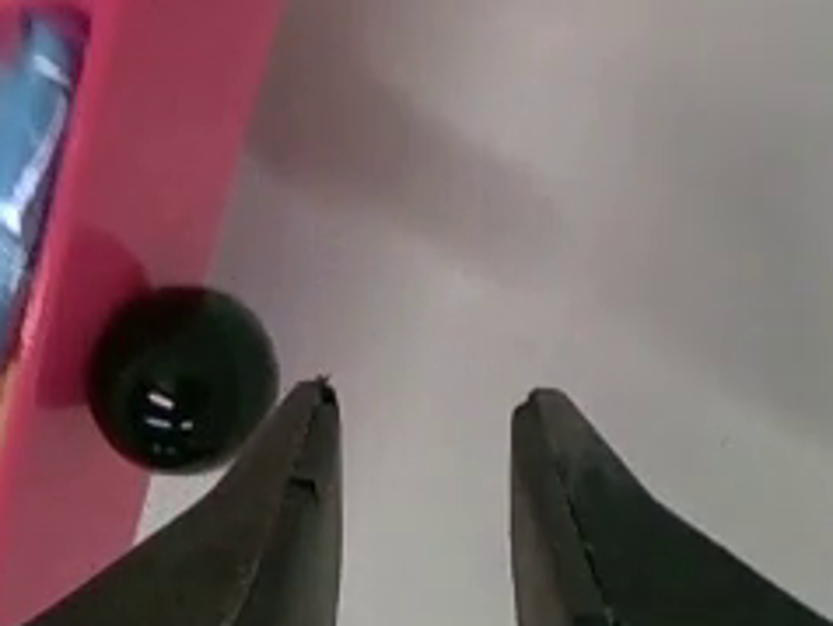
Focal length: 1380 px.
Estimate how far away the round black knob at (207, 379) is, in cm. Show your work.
True size ≈ 3.0 cm
Endpoints: (89, 379), (274, 379)
Size in the image = 274 − 89 = 185 px
Distance from the camera = focal length × true size / size in the image = 1380 × 3.0 / 185 = 22.4 cm
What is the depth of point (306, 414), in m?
0.131
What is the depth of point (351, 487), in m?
0.361
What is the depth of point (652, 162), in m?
0.305
